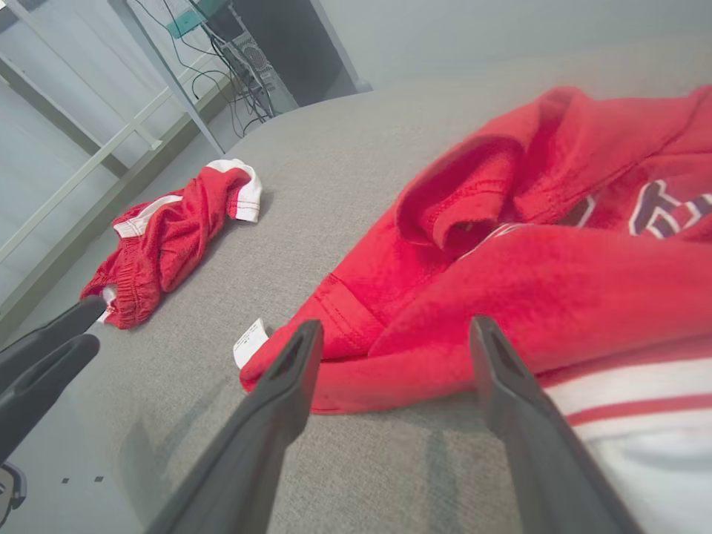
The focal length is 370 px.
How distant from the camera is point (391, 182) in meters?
0.288

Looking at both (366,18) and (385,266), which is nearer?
(385,266)

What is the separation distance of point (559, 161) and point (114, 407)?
366 mm

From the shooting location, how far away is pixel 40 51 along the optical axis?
1.411 m

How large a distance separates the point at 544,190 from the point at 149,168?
1941mm

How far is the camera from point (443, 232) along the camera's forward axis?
15.6 cm

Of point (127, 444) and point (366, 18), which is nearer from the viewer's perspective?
point (127, 444)

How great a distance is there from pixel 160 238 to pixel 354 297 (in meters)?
0.232

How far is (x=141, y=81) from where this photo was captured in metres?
1.612

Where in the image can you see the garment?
(585, 275)

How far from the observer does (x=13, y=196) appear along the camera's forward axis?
5.191 feet

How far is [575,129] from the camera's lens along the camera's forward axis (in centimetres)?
14.9

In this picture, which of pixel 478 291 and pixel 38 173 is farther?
pixel 38 173

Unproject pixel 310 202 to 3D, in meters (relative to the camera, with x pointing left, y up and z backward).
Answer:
(0.040, 0.057, -0.330)

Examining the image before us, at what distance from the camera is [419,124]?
13.08 inches

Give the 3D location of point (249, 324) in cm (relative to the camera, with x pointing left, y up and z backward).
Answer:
(7.5, -4.1, -27.0)

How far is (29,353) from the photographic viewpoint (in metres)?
0.188

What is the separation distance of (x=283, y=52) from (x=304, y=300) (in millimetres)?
1072
